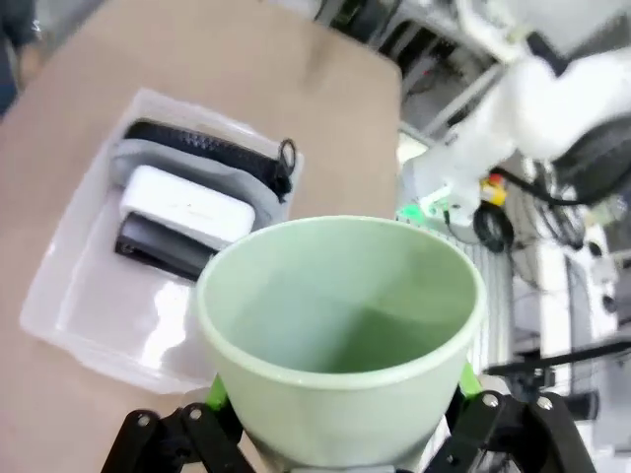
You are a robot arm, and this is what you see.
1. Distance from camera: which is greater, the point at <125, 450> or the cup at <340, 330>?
the cup at <340, 330>
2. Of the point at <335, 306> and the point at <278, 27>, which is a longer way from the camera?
the point at <278, 27>
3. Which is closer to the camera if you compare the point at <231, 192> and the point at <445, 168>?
the point at <231, 192>
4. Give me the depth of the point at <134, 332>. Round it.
34 cm
